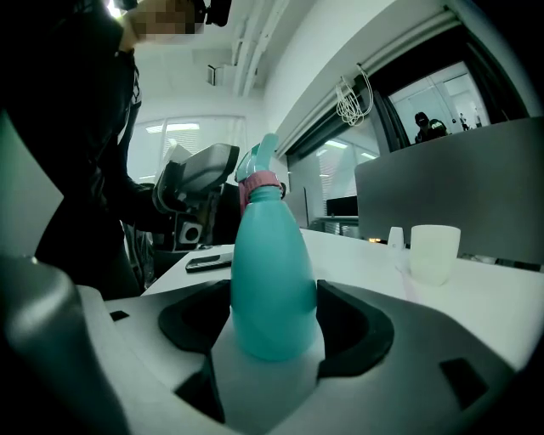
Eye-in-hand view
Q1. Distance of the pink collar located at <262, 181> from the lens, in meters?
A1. I'd say 0.087 m.

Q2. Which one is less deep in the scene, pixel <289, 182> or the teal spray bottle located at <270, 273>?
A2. That's the teal spray bottle located at <270, 273>.

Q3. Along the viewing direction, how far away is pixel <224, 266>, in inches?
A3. Maybe 11.3 in.

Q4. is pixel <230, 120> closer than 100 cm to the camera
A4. Nope

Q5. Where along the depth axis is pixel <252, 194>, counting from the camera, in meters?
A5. 0.089 m from the camera.

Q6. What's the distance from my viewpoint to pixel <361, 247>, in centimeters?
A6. It's roughly 32.5 cm from the lens.

